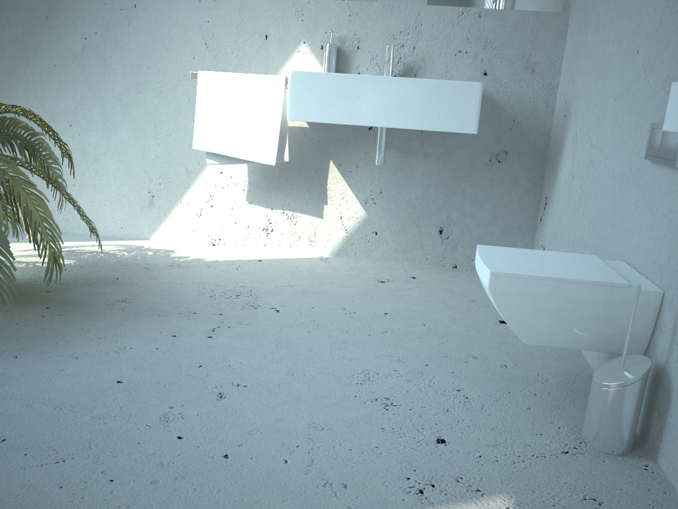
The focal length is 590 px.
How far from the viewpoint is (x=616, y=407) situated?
142 cm

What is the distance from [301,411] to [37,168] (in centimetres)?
144

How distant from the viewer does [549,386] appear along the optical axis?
1782 mm

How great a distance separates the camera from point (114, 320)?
2053 millimetres

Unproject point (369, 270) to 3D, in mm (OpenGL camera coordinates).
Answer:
(145, -78, -2833)

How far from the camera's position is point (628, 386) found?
4.60 ft

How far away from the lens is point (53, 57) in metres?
2.92

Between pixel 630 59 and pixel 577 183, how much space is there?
0.55m

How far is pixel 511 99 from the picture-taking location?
2736 mm

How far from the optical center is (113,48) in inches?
113

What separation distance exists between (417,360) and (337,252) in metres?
1.21

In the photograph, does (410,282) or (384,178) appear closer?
(410,282)

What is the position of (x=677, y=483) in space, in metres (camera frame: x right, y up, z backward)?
(0.77, -0.52, -1.33)

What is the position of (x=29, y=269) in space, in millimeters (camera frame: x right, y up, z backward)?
(-1331, -64, -2524)

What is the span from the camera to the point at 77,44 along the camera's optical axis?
9.50 ft

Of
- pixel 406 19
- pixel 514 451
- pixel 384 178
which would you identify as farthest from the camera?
pixel 384 178

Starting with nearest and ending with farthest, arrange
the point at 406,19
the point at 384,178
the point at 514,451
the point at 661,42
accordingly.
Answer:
the point at 514,451
the point at 661,42
the point at 406,19
the point at 384,178

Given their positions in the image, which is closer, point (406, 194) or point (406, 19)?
point (406, 19)

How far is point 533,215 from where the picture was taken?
9.39ft

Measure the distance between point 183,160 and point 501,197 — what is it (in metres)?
1.60

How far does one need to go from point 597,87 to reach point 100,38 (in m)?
2.28

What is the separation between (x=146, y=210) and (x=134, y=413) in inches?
69.9

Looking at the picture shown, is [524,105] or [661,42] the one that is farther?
[524,105]
